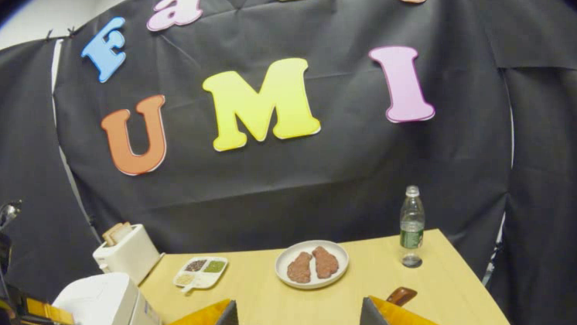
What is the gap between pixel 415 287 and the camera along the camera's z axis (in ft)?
1.433

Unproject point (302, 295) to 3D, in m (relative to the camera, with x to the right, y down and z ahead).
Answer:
(0.030, 0.344, 0.497)

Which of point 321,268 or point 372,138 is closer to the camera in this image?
point 321,268

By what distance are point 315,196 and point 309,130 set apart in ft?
0.792

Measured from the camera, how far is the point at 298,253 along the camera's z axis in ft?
2.191

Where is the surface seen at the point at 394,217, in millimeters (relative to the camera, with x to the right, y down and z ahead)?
(366, 205, 784)

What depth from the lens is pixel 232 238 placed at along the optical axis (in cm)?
83.3

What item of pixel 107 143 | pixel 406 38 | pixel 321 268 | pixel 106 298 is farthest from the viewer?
pixel 107 143

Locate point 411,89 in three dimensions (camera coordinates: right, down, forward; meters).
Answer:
(0.396, -0.294, 0.725)

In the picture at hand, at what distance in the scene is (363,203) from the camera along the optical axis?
0.788 meters

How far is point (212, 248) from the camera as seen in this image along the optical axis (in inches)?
33.15

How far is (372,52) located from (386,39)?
0.092 metres

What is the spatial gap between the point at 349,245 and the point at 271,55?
744 millimetres

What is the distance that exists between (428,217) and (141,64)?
4.152 ft

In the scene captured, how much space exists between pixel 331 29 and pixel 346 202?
0.688 metres

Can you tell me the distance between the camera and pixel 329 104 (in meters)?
0.777

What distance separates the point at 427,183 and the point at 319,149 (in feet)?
1.298

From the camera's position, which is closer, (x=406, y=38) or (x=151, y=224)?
(x=406, y=38)

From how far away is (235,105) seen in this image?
80.6 cm

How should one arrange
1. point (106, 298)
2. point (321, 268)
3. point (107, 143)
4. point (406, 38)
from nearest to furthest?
point (106, 298), point (321, 268), point (406, 38), point (107, 143)

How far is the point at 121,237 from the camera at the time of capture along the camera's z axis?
0.630 m

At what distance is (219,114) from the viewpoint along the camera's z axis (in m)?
0.811

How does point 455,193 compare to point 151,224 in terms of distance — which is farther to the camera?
point 151,224
